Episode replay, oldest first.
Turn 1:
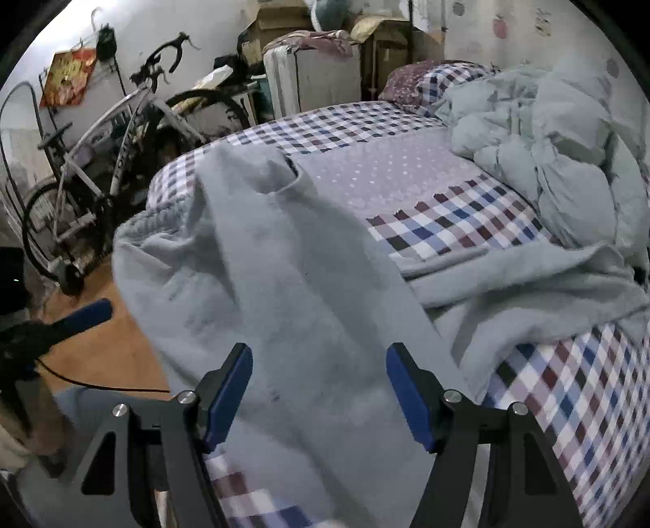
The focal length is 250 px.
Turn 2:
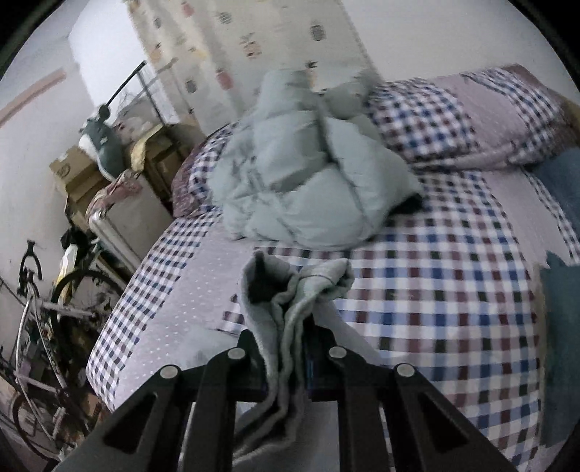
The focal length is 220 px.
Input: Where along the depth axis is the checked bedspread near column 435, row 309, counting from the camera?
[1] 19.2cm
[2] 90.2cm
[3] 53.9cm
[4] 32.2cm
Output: [4]
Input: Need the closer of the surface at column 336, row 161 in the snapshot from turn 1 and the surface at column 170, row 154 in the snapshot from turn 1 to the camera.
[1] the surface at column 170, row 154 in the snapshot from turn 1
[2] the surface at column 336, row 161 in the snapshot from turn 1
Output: [2]
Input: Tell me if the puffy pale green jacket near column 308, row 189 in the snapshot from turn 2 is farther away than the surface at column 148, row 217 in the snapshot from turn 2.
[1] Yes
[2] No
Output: [2]
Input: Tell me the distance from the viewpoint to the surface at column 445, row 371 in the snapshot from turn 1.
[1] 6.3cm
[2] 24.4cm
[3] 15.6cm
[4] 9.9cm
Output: [3]
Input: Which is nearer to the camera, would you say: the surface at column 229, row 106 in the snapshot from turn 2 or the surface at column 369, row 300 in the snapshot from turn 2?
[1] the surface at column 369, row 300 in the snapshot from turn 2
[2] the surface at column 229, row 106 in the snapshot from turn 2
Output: [1]
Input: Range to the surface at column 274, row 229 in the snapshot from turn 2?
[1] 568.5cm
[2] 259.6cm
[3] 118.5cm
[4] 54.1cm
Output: [4]
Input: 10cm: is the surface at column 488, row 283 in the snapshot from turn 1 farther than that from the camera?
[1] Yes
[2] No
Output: [1]
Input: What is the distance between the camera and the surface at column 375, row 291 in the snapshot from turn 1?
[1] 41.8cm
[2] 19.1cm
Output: [2]
